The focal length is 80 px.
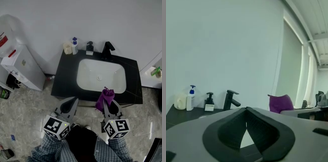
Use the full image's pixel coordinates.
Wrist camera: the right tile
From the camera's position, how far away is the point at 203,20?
432 mm

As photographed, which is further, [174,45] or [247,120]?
[174,45]

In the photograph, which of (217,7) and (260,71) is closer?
(217,7)

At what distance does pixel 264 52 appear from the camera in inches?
33.65

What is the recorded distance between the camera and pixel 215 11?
0.46 m

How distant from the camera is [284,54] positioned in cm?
144.7

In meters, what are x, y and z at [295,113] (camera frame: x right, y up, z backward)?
(0.109, -0.076, -0.154)

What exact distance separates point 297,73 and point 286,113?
233.1 centimetres

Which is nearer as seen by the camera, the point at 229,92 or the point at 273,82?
the point at 229,92

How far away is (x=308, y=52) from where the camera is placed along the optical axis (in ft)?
7.16

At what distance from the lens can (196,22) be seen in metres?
0.41

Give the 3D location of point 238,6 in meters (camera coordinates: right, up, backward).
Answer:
(-0.075, 0.784, -0.568)

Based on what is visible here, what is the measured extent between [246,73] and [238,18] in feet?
1.87

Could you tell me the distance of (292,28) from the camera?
1599 millimetres

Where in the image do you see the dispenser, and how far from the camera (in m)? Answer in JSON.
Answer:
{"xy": [209, 102], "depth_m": 0.562}

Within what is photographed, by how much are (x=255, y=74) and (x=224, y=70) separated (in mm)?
348

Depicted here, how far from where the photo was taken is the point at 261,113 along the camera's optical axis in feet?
0.31

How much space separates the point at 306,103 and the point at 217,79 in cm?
347.0
